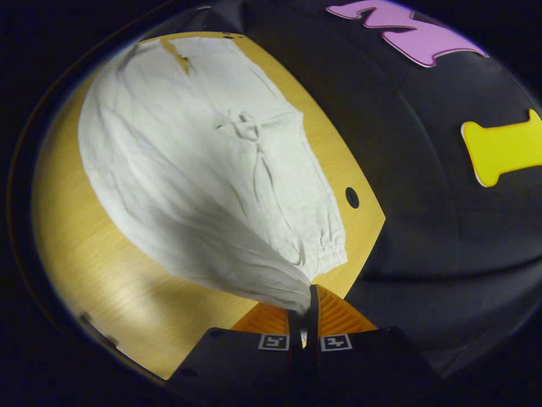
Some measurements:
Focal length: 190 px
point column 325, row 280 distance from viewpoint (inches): 11.6
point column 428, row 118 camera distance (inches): 10.6
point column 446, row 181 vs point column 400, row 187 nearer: point column 446, row 181
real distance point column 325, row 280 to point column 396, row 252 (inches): 15.7
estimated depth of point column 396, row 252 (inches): 19.8
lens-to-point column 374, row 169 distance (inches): 18.4
